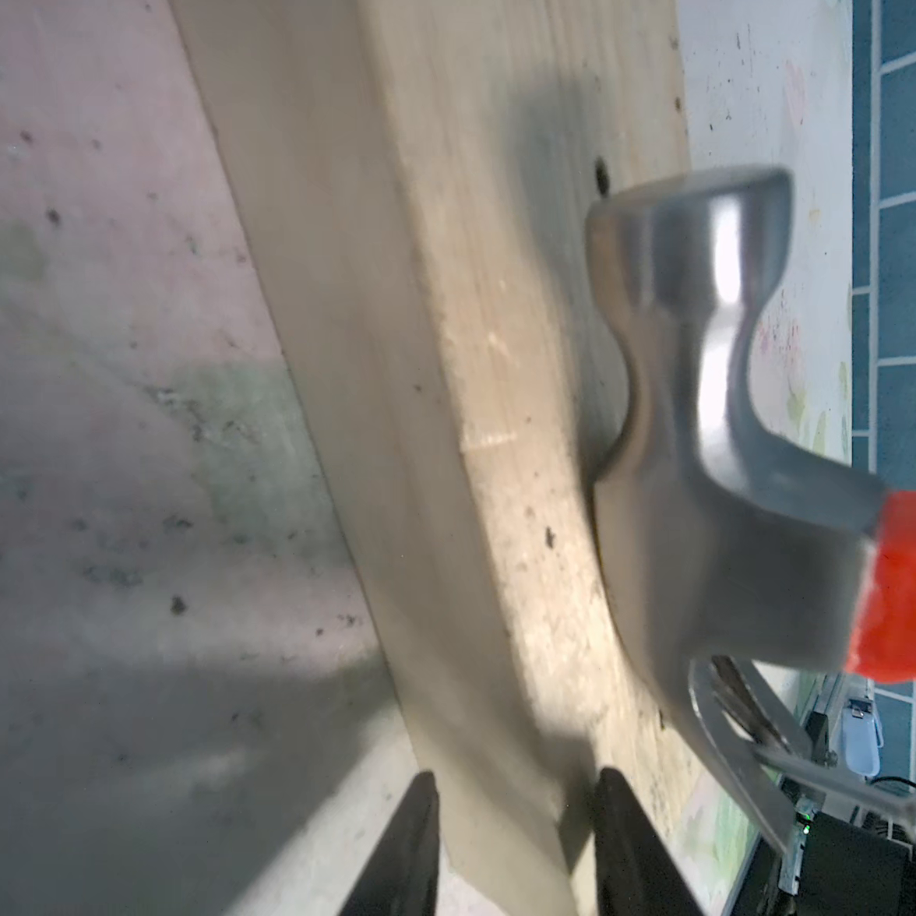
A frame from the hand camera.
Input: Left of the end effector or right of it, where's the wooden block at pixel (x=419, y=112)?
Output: left
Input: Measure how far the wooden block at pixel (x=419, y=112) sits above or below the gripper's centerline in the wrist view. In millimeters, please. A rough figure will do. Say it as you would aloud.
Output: ninety-six millimetres up
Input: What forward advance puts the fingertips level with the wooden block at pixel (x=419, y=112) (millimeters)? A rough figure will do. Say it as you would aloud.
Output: seven millimetres
